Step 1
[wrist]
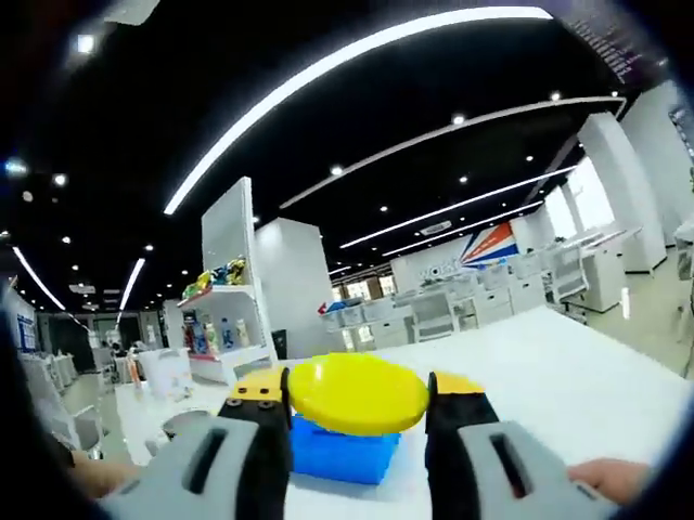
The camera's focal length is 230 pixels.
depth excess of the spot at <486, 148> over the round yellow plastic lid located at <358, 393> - 3.00 m
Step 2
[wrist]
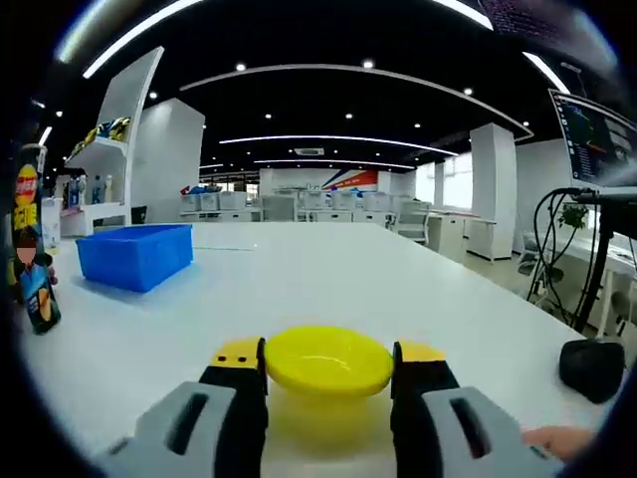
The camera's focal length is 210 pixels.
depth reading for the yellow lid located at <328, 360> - 0.09 m
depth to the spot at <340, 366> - 0.08 m
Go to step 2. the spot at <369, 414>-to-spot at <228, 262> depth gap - 0.28 m
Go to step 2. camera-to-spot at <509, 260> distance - 2.99 m
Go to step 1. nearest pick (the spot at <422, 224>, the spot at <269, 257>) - the spot at <269, 257>
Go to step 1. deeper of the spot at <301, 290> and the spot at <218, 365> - the spot at <301, 290>
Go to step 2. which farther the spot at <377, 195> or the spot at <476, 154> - the spot at <476, 154>
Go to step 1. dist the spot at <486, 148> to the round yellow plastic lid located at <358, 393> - 4.18 m
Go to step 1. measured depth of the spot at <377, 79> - 1.74 m
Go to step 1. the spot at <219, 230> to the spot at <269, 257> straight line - 1.70 m
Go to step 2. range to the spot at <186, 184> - 2.76 m
